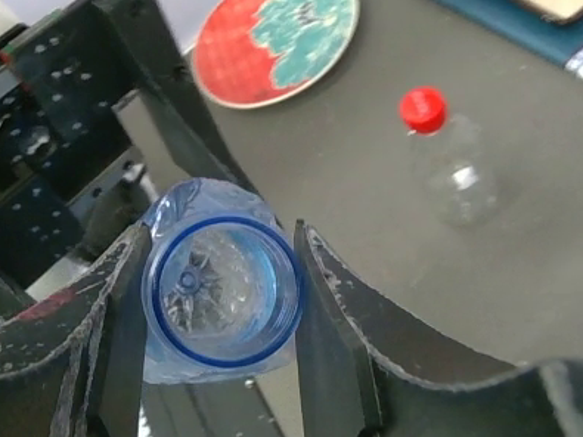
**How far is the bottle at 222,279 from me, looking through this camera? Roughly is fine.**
About 5 inches.

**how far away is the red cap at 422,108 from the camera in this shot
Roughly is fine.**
About 15 inches.

